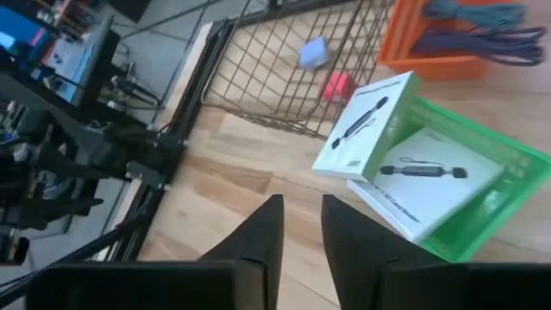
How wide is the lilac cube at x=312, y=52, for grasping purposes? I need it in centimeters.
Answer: 4.7cm
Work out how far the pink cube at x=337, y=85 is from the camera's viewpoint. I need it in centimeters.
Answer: 38.9cm
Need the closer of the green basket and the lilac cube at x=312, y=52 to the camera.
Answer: the green basket
